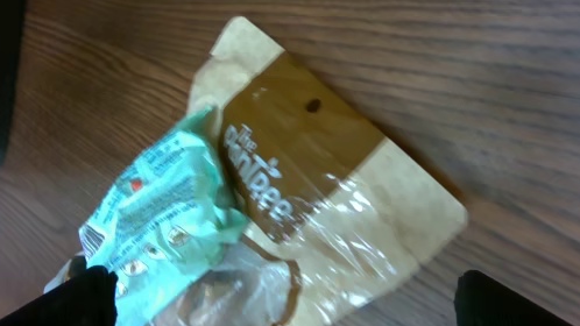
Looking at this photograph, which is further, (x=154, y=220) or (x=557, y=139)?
(x=154, y=220)

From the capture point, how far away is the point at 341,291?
6.68 inches

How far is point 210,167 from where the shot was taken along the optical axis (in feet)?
0.547

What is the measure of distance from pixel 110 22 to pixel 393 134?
228mm

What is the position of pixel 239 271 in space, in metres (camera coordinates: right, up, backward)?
(-0.025, -0.053, -0.188)

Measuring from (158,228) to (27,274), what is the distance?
0.298 metres

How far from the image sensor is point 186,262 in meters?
0.175

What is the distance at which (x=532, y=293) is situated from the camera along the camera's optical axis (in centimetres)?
14.8

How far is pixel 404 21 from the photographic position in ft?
0.548

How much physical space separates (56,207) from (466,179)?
0.331m

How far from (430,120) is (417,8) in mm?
50

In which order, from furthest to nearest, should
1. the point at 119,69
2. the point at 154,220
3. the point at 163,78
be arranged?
1. the point at 119,69
2. the point at 163,78
3. the point at 154,220

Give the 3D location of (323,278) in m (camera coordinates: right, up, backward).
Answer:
(0.015, -0.052, -0.172)

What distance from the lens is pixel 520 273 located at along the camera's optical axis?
0.493 ft

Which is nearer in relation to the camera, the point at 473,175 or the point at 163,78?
the point at 473,175

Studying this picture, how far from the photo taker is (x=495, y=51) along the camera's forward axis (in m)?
0.149

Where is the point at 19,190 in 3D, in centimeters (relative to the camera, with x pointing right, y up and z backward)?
(-26.4, -2.7, -36.9)

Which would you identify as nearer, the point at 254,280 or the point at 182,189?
the point at 182,189

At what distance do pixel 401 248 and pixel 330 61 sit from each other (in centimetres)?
9.6

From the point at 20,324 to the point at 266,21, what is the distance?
7.05 inches

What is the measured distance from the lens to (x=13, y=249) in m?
0.383

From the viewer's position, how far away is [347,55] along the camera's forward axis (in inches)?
7.18

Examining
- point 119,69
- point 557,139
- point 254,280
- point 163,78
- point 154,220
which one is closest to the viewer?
point 557,139
